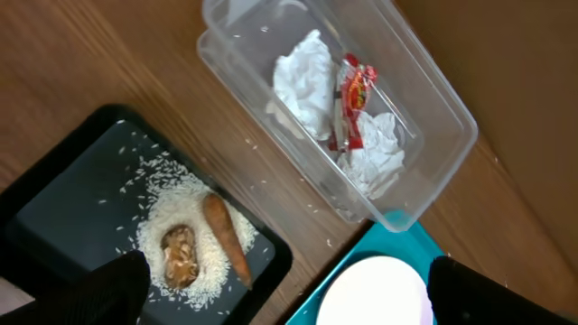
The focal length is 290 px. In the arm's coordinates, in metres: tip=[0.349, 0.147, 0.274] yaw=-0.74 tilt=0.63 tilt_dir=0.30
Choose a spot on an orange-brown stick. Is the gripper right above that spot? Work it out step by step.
Orange-brown stick: pixel (218, 216)
Where the gripper would land: (212, 208)
Error right in the picture ≈ 0.007 m
Error up in the picture ≈ -0.009 m
Picture right, in the arm's axes = (cos(yaw), sin(yaw)) = (cos(-0.74), sin(-0.74)) = (0.738, -0.674)
Picture up, in the arm's axes = (-sin(yaw), cos(yaw)) = (0.674, 0.738)
Move = error right × picture right + error up × picture up = 0.007 × (0.738, -0.674) + (-0.009) × (0.674, 0.738) = (-0.001, -0.011) m
New position = tip + move = (0.349, 0.147) + (-0.001, -0.011) = (0.348, 0.136) m
Length of the move = √((-0.001)² + (-0.011)²) = 0.011 m
Lined up (within 0.02 m)? 0.011 < 0.02, so yes
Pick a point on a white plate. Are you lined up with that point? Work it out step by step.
White plate: pixel (376, 294)
Where the gripper would land: (212, 208)
Error right in the picture ≈ 0.231 m
Error up in the picture ≈ -0.127 m
Picture right, in the arm's axes = (cos(yaw), sin(yaw)) = (cos(-0.74), sin(-0.74)) = (0.738, -0.674)
Picture up, in the arm's axes = (-sin(yaw), cos(yaw)) = (0.674, 0.738)
Move = error right × picture right + error up × picture up = 0.231 × (0.738, -0.674) + (-0.127) × (0.674, 0.738) = (0.085, -0.249) m
New position = tip + move = (0.349, 0.147) + (0.085, -0.249) = (0.434, -0.102) m
Length of the move = √(0.085² + (-0.249)²) = 0.263 m
Lined up (within 0.02 m)? 0.263 ≥ 0.02, so no
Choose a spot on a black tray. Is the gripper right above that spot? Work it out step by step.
Black tray: pixel (60, 238)
Where the gripper would land: (212, 208)
Error right in the picture ≈ -0.150 m
Error up in the picture ≈ -0.033 m
Picture right, in the arm's axes = (cos(yaw), sin(yaw)) = (cos(-0.74), sin(-0.74)) = (0.738, -0.674)
Picture up, in the arm's axes = (-sin(yaw), cos(yaw)) = (0.674, 0.738)
Move = error right × picture right + error up × picture up = -0.150 × (0.738, -0.674) + (-0.033) × (0.674, 0.738) = (-0.133, 0.077) m
New position = tip + move = (0.349, 0.147) + (-0.133, 0.077) = (0.216, 0.224) m
Length of the move = √((-0.133)² + 0.077²) = 0.154 m
Lined up (within 0.02 m)? 0.154 ≥ 0.02, so no
